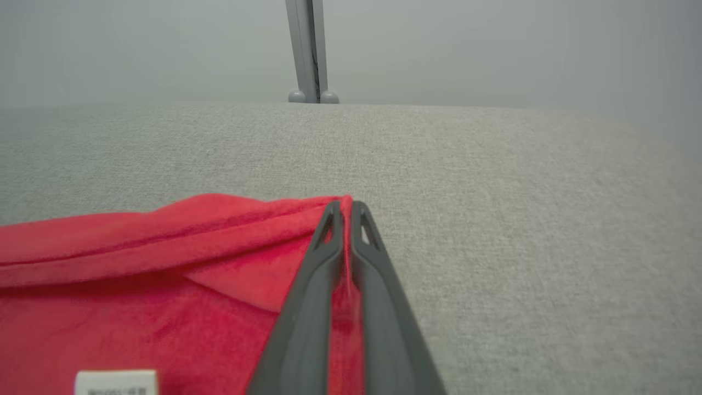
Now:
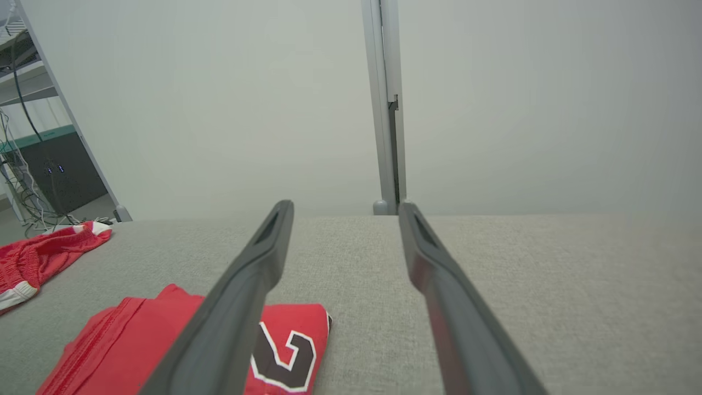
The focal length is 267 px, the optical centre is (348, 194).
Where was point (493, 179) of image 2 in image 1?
[426, 70]
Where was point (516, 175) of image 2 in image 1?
[452, 65]
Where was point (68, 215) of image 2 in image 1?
out of view
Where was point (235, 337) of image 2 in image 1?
on the gripper
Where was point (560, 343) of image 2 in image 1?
[441, 261]
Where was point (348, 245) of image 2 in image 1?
[203, 135]
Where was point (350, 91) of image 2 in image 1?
out of view
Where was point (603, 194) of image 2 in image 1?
[537, 95]
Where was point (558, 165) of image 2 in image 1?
[498, 56]
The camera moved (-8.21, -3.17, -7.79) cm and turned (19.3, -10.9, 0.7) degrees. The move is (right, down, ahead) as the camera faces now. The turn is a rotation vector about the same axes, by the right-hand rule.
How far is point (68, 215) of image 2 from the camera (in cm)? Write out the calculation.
Match in image 1: out of view, so can't triangulate
Depth ~ 156.0 cm
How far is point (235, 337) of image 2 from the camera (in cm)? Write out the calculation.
Match in image 1: it moves with the camera, so can't triangulate
Depth ~ 5.8 cm
